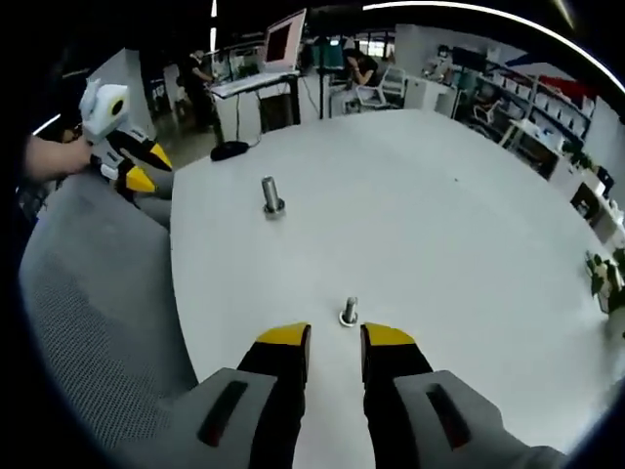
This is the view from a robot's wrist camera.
Operator: Compute the norm of the vector from the spot at pixel 278,147 to the spot at pixel 340,255. Give it in meters.
Robot: 0.378 m
Operator: How far away from the viewer does the spot at pixel 386,218 sit (meters)?
Robot: 0.320 m
Operator: Using depth, how far is the spot at pixel 281,247 from the spot at pixel 328,362 (meters)?
Robot: 0.165 m
Operator: Length of the straight line joining the spot at pixel 312,337 and the spot at pixel 386,218 (meters)?
Robot: 0.210 m
Operator: What depth does the camera see the spot at pixel 340,255 at (meters)?
Robot: 0.274 m
Operator: I'm trying to figure out how much farther back the spot at pixel 281,247 is than the spot at pixel 328,362. Any idea (meters)?
Robot: 0.102 m
Operator: How much further from the camera does the spot at pixel 278,147 appear to be than the spot at pixel 312,337 (meters)?
Robot: 0.304 m
Operator: Can you tell if the spot at pixel 165,218 is more than 1.5 m away from the camera?
Robot: nope
